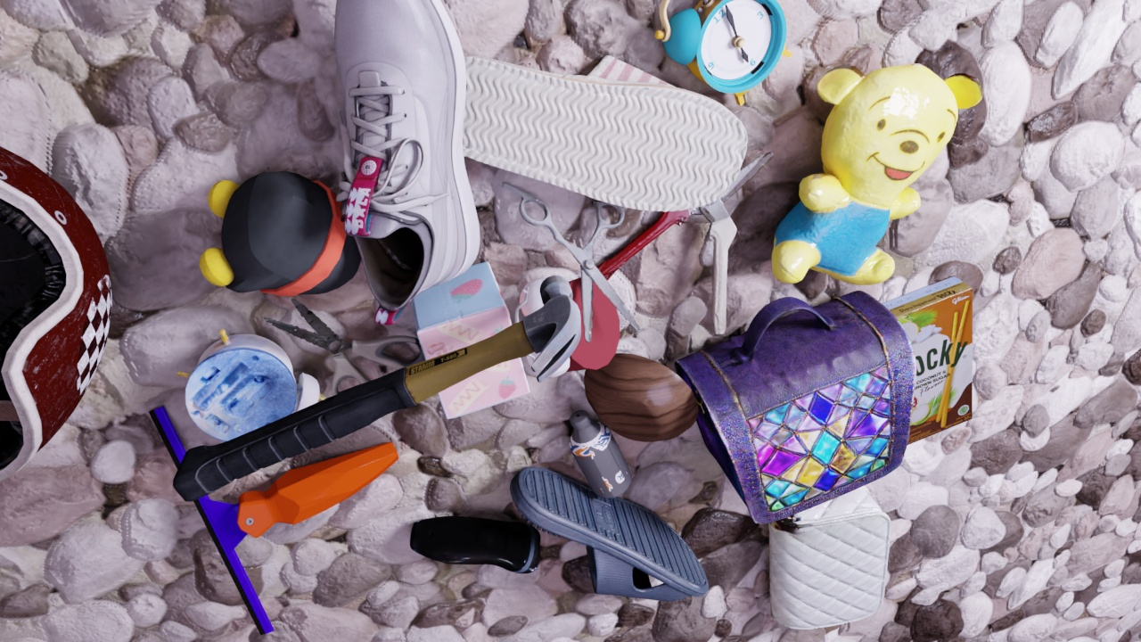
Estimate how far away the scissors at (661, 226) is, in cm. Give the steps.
Edges: (769, 151), (719, 335)
True span across the view ≈ 17.9 cm
Span in the image = √((769 - 719)² + (335 - 151)²) = 191 px
Focal length ≈ 820 px
Distance = focal length × true span / span in the image = 820 × 17.9 / 191 = 76.8 cm
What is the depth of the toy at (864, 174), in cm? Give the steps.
Edges: (910, 64), (847, 283)
True span across the view ≈ 21.1 cm
Span in the image = √((910 - 847)² + (283 - 64)²) = 228 px
Distance = focal length × true span / span in the image = 820 × 21.1 / 228 = 75.9 cm
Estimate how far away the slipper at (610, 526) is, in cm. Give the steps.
Edges: (541, 467), (670, 600)
True span across the view ≈ 20.3 cm
Span in the image = √((670 - 541)² + (600 - 467)²) = 185 px
Distance = focal length × true span / span in the image = 820 × 20.3 / 185 = 90.0 cm
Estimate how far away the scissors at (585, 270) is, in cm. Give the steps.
Edges: (505, 182), (589, 340)
True span across the view ≈ 15.5 cm
Span in the image = √((589 - 505)² + (340 - 182)²) = 179 px
Distance = focal length × true span / span in the image = 820 × 15.5 / 179 = 71.0 cm
